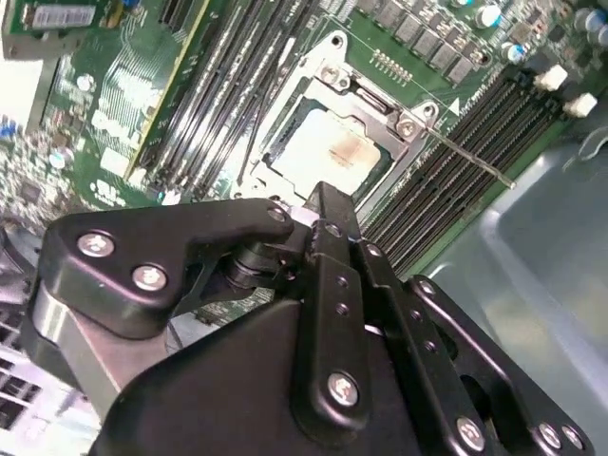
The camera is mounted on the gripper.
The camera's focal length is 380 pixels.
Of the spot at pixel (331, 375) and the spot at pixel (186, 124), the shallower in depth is the spot at pixel (331, 375).
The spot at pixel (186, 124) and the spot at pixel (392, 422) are 0.168 m apart.
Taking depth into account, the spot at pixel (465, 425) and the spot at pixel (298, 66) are 0.160 m apart.
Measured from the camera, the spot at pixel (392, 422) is 0.072 m away.
